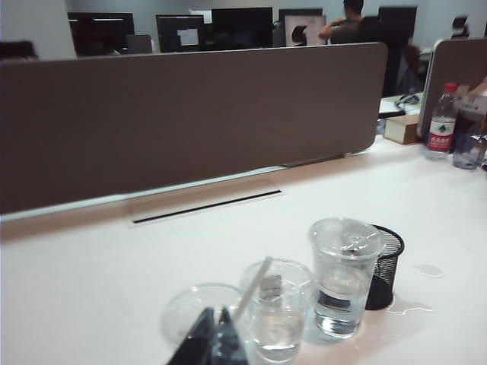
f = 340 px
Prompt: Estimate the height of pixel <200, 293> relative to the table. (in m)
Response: 0.129 m.

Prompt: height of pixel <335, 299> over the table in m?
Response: 0.071 m.

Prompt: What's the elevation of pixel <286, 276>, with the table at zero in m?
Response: 0.108 m.

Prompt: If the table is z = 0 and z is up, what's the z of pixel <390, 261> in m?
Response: 0.088 m.

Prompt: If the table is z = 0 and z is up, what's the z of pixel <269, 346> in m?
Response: 0.034 m.

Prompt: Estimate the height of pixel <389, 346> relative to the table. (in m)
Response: 0.000 m.

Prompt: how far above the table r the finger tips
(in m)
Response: 0.322 m.

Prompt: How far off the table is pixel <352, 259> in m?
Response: 0.141 m.

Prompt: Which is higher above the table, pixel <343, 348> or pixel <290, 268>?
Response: Pixel <290, 268>.

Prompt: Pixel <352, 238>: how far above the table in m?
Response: 0.147 m.

